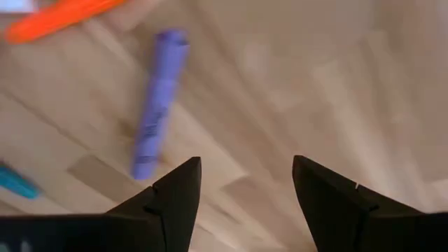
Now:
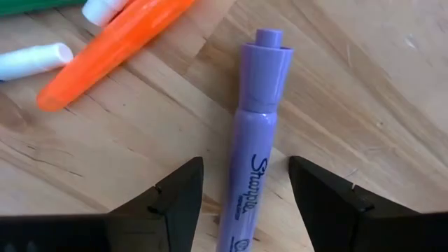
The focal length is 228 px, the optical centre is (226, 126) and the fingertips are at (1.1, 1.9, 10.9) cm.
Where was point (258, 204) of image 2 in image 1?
[159, 132]
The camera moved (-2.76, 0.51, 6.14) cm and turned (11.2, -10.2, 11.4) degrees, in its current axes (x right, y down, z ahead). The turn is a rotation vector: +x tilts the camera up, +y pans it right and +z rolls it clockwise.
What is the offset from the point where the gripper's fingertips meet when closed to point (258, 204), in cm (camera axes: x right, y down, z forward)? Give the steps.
In image 1: (159, 132)
Lens distortion: small
With the camera's turn undone = (159, 132) rotated by (-11.2, 10.2, -11.4) degrees = (207, 185)
Disparity in x = 207 - 258 = -51 px
Pixels from centre = 207 - 226 = -19 px
Depth = (focal length * move right - pixels from centre * move ahead) / disparity = (228 * (-2.76) - (-19) * 6.14) / (-51) = (-629.28 - (-116.66)) / (-51) = -512.62 / (-51) = 10.1 cm
Right of the camera = (x - centre x) * depth / focal length = (258 - 226) * 10.1 / 228 = 1.4 cm
Down from the camera = (y - centre y) * depth / focal length = (204 - 126) * 10.1 / 228 = 3.5 cm
Offset = (right, down, depth) - fingertips = (1.4, 3.5, 10.1) - (1.1, 1.9, 10.9) = (0.3, 1.6, -0.8) cm
If I closed now, would that point be between the fingertips? maybe
